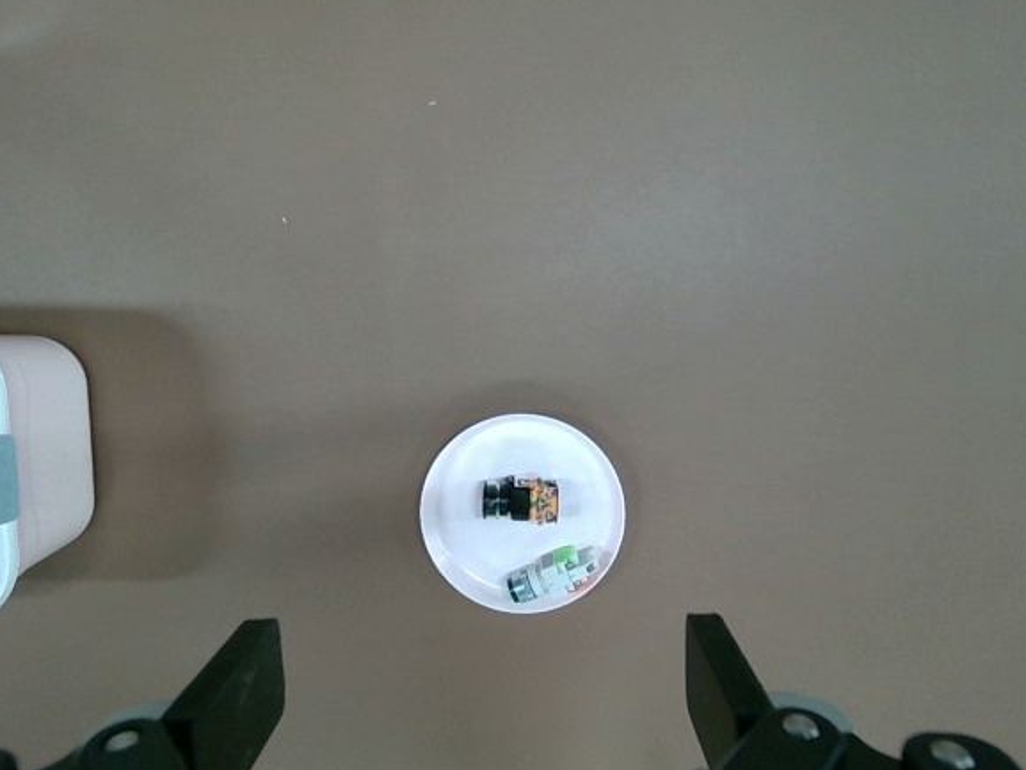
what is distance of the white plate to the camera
approx. 63.5cm

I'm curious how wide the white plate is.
approx. 18.2cm

